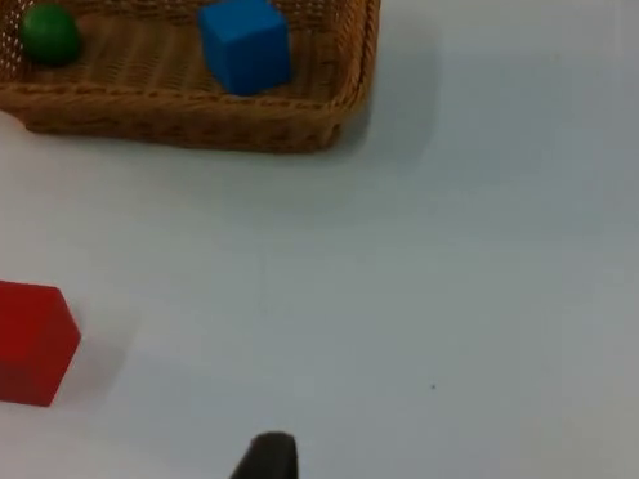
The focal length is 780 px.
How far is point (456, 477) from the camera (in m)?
0.410
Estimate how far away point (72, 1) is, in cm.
66.0
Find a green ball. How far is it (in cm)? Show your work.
Position in the image: (49, 36)
Edge pixels: (50, 3), (50, 65)
Span in pixels = 65 - 3 = 62 px
Real span ≈ 4.6 cm
Depth = focal length · real span / span in pixels = 780 · 4.6 / 62 = 57.9 cm
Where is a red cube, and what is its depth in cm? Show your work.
Position in the image: (9, 343)
Edge pixels: (2, 399), (18, 283)
Span in pixels = √((18 - 2)² + (399 - 283)²) = 117 px
Real span ≈ 6.5 cm
Depth = focal length · real span / span in pixels = 780 · 6.5 / 117 = 43.3 cm
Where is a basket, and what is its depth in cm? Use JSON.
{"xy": [126, 10], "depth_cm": 66.1}
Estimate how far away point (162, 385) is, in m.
0.446
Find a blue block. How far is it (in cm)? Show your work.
Position in the image: (245, 32)
Edge pixels: (205, 58), (287, 29)
Span in pixels = √((287 - 205)² + (58 - 29)²) = 87 px
Real span ≈ 6.6 cm
Depth = focal length · real span / span in pixels = 780 · 6.6 / 87 = 59.2 cm
